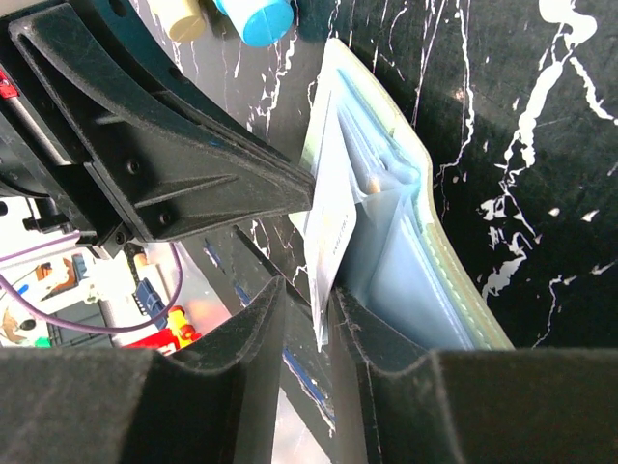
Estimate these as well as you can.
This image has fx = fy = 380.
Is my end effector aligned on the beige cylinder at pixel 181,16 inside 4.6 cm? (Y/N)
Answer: N
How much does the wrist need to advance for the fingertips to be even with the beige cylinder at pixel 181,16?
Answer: around 163 mm
